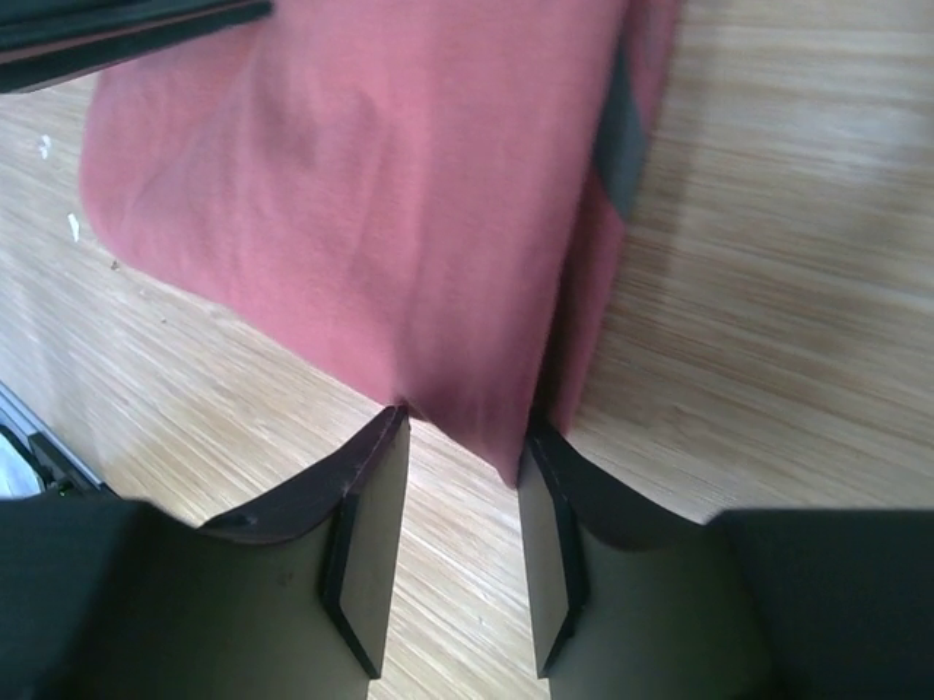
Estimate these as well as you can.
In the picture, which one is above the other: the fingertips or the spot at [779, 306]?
The spot at [779, 306]
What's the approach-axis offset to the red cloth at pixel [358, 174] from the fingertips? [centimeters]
4.4 centimeters
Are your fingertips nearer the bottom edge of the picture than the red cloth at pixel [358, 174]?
Yes
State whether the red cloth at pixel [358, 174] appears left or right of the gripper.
Left
